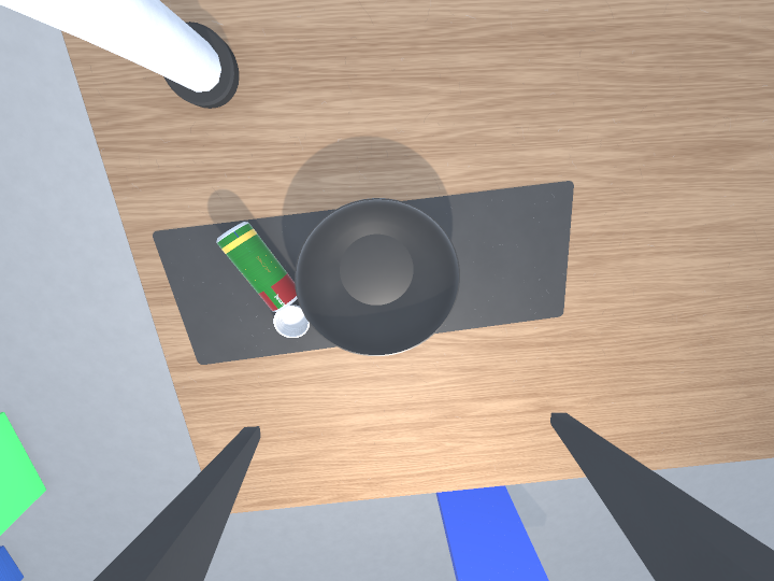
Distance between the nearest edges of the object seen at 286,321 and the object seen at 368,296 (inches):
1.0
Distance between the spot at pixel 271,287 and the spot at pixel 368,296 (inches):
6.1
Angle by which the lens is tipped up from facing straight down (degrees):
20
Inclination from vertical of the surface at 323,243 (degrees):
49
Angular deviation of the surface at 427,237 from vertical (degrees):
49
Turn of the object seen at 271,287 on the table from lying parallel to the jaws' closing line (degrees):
60
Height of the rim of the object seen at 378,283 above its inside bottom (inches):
2.6
